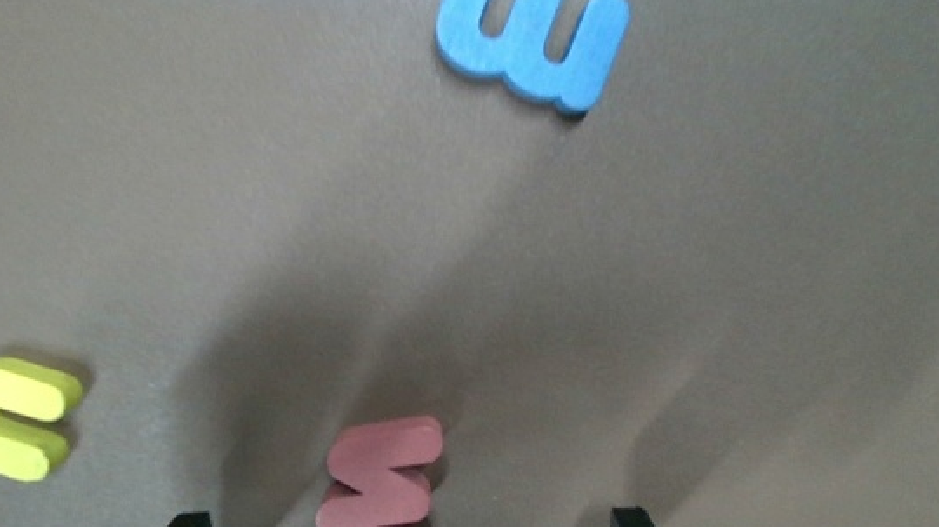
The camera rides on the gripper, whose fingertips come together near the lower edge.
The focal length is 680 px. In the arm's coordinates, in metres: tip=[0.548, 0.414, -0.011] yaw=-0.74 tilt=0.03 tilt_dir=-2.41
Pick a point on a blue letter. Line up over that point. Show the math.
Blue letter: at (532, 28)
Going straight down, the gripper lands at: (413, 519)
Offset right in the picture ≈ 0.027 m
Offset up in the picture ≈ 0.111 m
Picture right, in the arm's axes = (cos(yaw), sin(yaw)) = (cos(-0.74), sin(-0.74)) = (0.738, -0.674)
Picture up, in the arm's axes = (-sin(yaw), cos(yaw)) = (0.674, 0.738)
Move = offset right × picture right + offset up × picture up = 0.027 × (0.738, -0.674) + 0.111 × (0.674, 0.738) = (0.095, 0.064) m
Goal = tip + move = (0.548, 0.414) + (0.095, 0.064) = (0.643, 0.478) m
Length of the move = √(0.095² + 0.064²) = 0.115 m
Lined up before the move (within 0.02 m)? 0.115 ≥ 0.02, so no
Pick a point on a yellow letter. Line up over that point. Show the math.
Yellow letter: at (11, 414)
Going straight down, the gripper lands at: (413, 519)
Offset right in the picture ≈ -0.088 m
Offset up in the picture ≈ 0.031 m
Picture right, in the arm's axes = (cos(yaw), sin(yaw)) = (cos(-0.74), sin(-0.74)) = (0.738, -0.674)
Picture up, in the arm's axes = (-sin(yaw), cos(yaw)) = (0.674, 0.738)
Move = offset right × picture right + offset up × picture up = -0.088 × (0.738, -0.674) + 0.031 × (0.674, 0.738) = (-0.044, 0.082) m
Goal = tip + move = (0.548, 0.414) + (-0.044, 0.082) = (0.504, 0.496) m
Length of the move = √((-0.044)² + 0.082²) = 0.093 m
Lined up before the move (within 0.02 m)? 0.093 ≥ 0.02, so no
